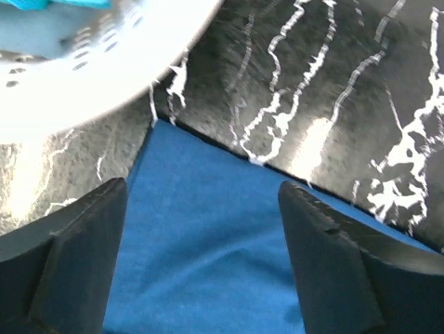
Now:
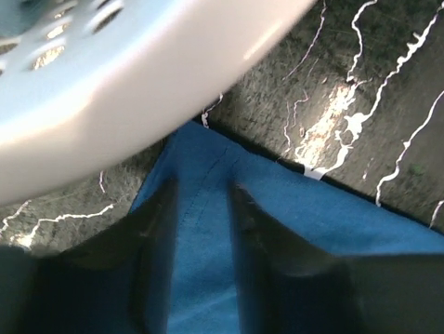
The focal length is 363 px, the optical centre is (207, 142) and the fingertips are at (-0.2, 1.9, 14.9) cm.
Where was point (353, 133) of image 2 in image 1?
[281, 129]
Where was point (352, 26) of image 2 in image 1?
[269, 52]
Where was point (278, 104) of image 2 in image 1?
[224, 109]
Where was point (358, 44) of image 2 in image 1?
[275, 64]
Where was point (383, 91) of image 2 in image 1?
[299, 98]
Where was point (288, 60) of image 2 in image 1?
[229, 78]
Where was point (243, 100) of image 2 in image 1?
[199, 107]
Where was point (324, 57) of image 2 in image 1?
[253, 74]
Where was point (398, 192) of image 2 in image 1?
[323, 174]
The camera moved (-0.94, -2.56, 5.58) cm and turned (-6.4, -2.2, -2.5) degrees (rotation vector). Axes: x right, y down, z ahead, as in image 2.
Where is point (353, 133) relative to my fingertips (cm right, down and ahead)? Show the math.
Match in image 1: (281, 129)
Lens distortion: small
Corrected for the turn = (281, 129) rotated by (6.4, 2.2, 2.5) degrees = (298, 91)
Disparity in x = 298 − 353 = -55 px
Pixels from centre = 298 − 207 = 91 px
Depth = (focal length × move right − pixels from centre × move ahead) / disparity = (363 × (-0.94) − 91 × 5.58) / (-55) = (-341.22 − 507.78) / (-55) = -849 / (-55) = 15.4 cm
Right of the camera = (x − centre x) × depth / focal length = (353 − 207) × 15.4 / 363 = 6.2 cm
Down from the camera = (y − centre y) × depth / focal length = (133 − 142) × 15.4 / 363 = -0.4 cm
Offset = (right, down, depth) − fingertips = (6.2, -0.4, 15.4) − (-0.2, 1.9, 14.9) = (6.4, -2.3, 0.5) cm
If I closed now, would that point be between the fingertips? no
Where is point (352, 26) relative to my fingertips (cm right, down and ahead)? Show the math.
Match in image 1: (269, 52)
Lens distortion: small
Corrected for the turn = (269, 52) rotated by (6.4, 2.2, 2.5) degrees = (291, 10)
Disparity in x = 291 − 352 = -61 px
Pixels from centre = 291 − 207 = 84 px
Depth = (focal length × move right − pixels from centre × move ahead) / disparity = (363 × (-0.94) − 84 × 5.58) / (-61) = (-341.22 − 468.72) / (-61) = -809.94 / (-61) = 13.3 cm
Right of the camera = (x − centre x) × depth / focal length = (352 − 207) × 13.3 / 363 = 5.3 cm
Down from the camera = (y − centre y) × depth / focal length = (26 − 142) × 13.3 / 363 = -4.3 cm
Offset = (right, down, depth) − fingertips = (5.3, -4.3, 13.3) − (-0.2, 1.9, 14.9) = (5.5, -6.2, -1.6) cm
If I closed now, would that point be between the fingertips? no
